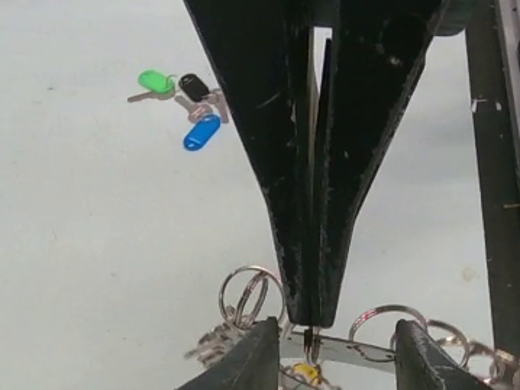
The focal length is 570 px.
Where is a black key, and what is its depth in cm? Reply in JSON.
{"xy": [193, 90], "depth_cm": 60.8}
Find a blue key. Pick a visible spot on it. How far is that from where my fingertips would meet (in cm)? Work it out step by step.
Where the fingertips would meet: at (333, 334), depth ~ 14.9 cm
Blue key: at (202, 134), depth ~ 57.5 cm
Ahead = object depth - fingertip depth = 57.5 - 14.9 = 42.6 cm
Right of the fingertips ~ -13.9 cm
Down from the fingertips ~ -15.2 cm
Straight-line distance = sqrt(ahead**2 + right**2 + down**2) = sqrt(42.6**2 + (-13.9)**2 + (-15.2)**2) = 47.3 cm
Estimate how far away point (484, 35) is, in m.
0.625
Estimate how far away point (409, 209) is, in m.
0.508
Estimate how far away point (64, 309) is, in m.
0.487
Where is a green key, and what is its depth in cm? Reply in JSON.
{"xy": [155, 83], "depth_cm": 62.4}
